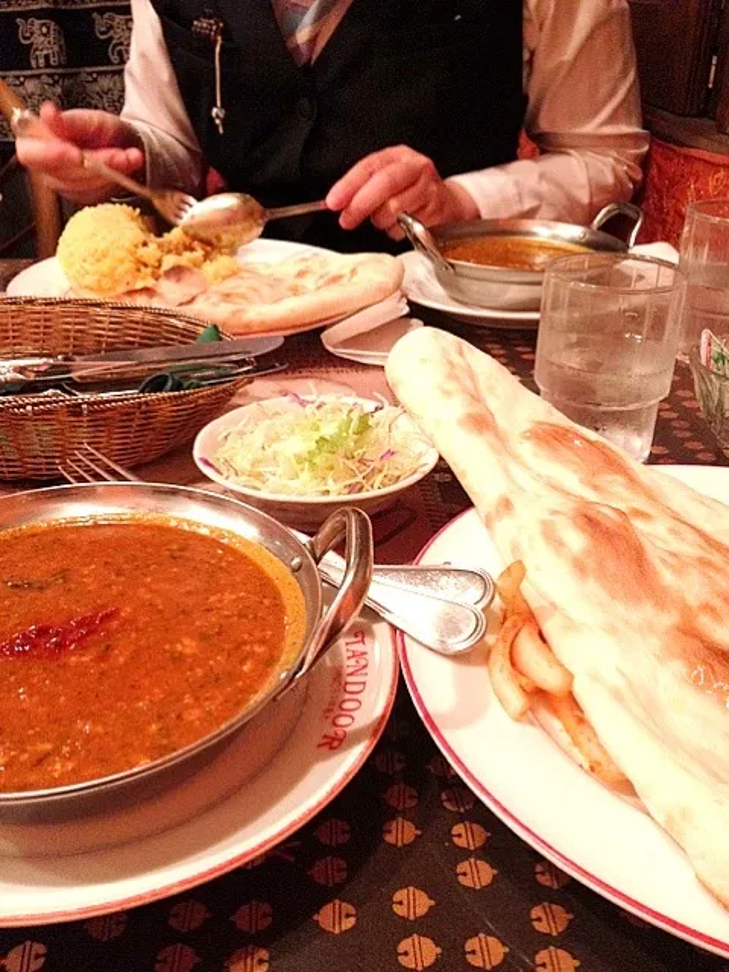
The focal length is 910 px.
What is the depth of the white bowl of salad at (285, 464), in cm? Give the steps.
Opposite edges: (212, 482), (415, 425)
Real size ≈ 8.9 cm
Size in pixels = √((415 − 212)² + (482 − 425)²) = 211 px
Depth = focal length × real size ÷ size in pixels = 910 × 8.9 ÷ 211 = 38.4 cm
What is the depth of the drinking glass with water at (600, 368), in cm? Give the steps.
Opposite edges: (636, 248), (636, 460)
Real size ≈ 10.5 cm
Size in pixels = 460 − 248 = 212 px
Depth = focal length × real size ÷ size in pixels = 910 × 10.5 ÷ 212 = 45.1 cm
